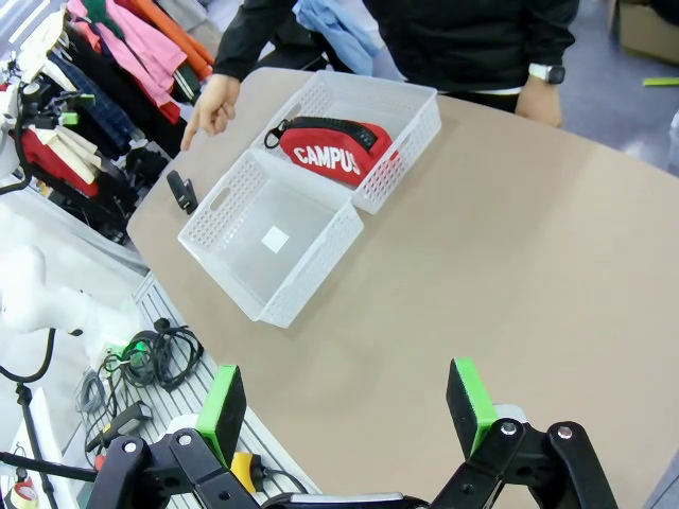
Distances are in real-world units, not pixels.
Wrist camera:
distance from pixel [247, 466] to pixel [632, 353] is roughly 596 mm
Along the camera's viewing axis, pixel [636, 417] is 296 mm out.
The distance from the camera to pixel [632, 353] is 326 mm.
Between pixel [601, 182] and pixel [247, 466], the lens is nearest to pixel [601, 182].
Pixel [301, 40] is at a depth of 2059 mm.
The z-distance from the camera to pixel [205, 271] is 702 mm.
